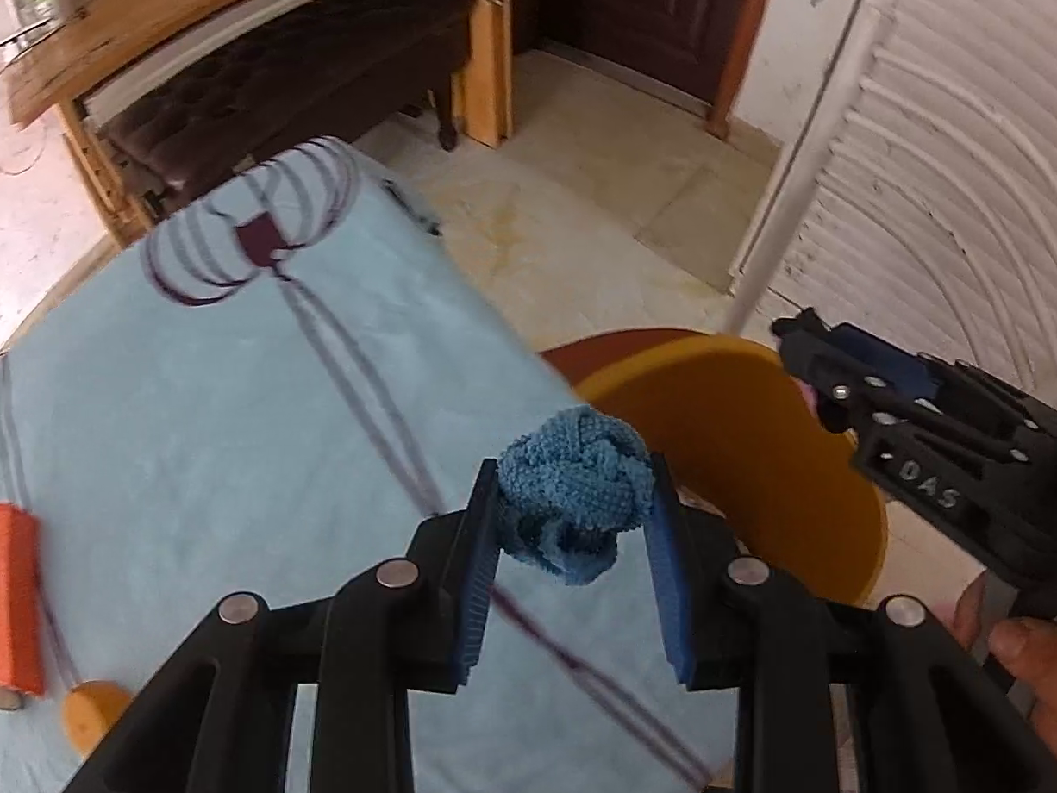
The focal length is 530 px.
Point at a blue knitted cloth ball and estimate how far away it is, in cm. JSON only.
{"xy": [573, 511], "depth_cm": 10.1}
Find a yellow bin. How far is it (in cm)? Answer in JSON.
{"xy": [741, 420], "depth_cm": 41.3}
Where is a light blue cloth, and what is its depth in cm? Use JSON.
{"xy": [223, 403], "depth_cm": 20.1}
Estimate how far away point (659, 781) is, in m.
0.139
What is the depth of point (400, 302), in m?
0.237
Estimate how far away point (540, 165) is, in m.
1.438
